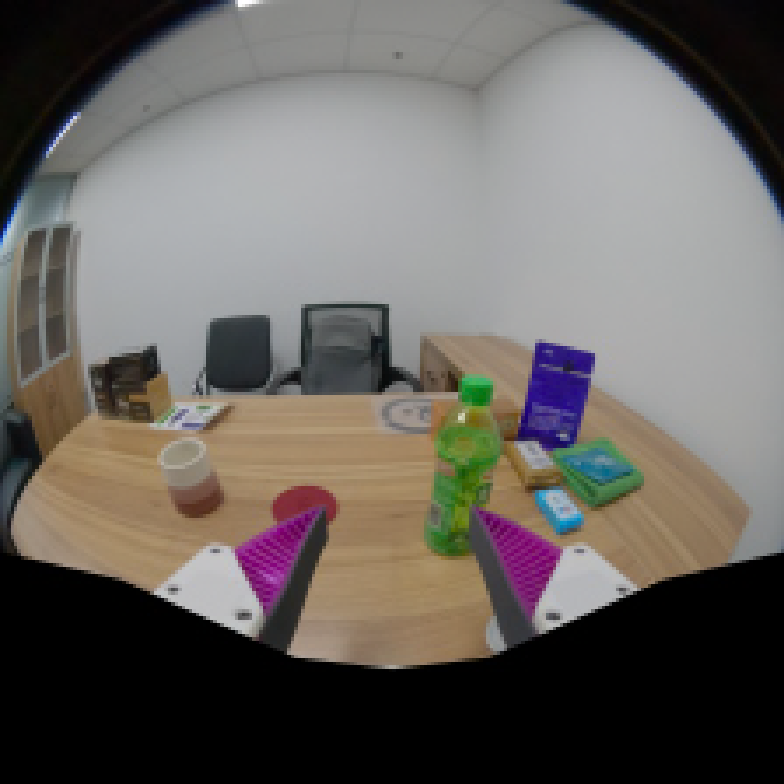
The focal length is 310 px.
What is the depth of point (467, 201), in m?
1.589
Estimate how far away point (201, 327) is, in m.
1.627
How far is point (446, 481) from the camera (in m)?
0.269
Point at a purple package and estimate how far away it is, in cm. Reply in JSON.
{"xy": [558, 386], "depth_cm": 49.1}
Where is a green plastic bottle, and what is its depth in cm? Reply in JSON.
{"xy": [470, 446], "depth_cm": 24.8}
